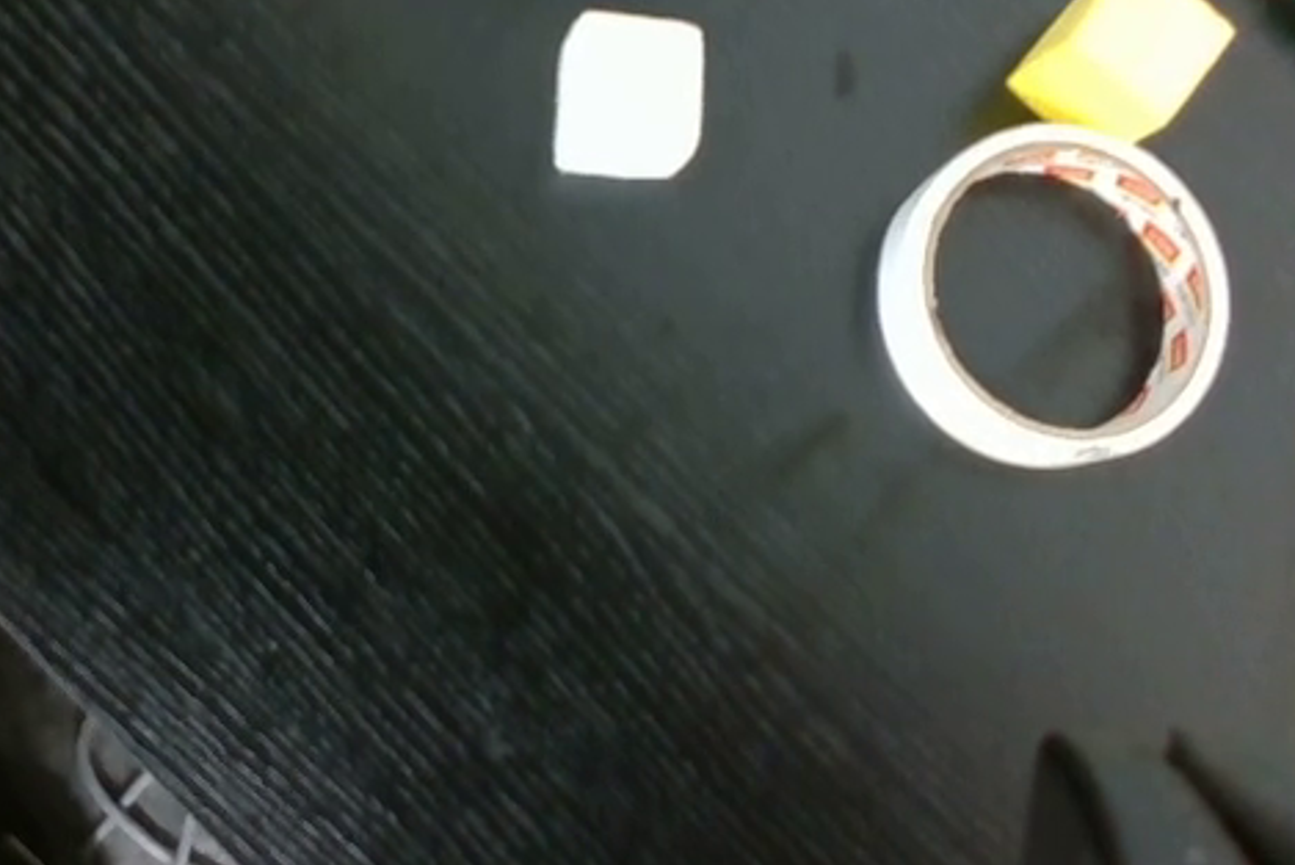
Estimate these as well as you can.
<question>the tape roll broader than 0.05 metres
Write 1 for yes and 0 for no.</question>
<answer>1</answer>
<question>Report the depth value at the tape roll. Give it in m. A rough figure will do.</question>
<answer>0.47 metres</answer>
